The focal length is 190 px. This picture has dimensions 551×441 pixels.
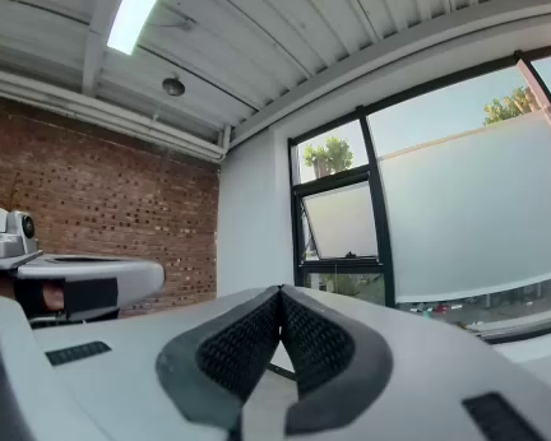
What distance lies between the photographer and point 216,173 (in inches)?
103.61

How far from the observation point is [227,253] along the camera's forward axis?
7.760ft

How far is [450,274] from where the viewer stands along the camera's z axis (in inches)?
44.26

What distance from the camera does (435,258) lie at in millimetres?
1209

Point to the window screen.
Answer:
(487, 207)

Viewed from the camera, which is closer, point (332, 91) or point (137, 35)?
point (137, 35)

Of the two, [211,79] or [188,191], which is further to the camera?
[188,191]

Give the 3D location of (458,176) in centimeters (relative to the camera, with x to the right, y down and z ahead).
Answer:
(138.2, -28.6, 109.4)

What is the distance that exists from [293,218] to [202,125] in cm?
169.9

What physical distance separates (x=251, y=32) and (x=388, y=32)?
113.9 cm

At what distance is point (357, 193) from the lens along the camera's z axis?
173.9 cm

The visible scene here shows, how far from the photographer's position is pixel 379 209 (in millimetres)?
1458

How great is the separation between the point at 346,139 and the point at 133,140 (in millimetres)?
2354

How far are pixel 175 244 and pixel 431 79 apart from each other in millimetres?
3113

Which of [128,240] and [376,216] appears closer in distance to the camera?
[376,216]

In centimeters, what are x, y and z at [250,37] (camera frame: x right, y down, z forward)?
(-21.5, -142.8, 112.2)

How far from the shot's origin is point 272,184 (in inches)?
77.26

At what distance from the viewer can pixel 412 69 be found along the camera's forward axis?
1.071m
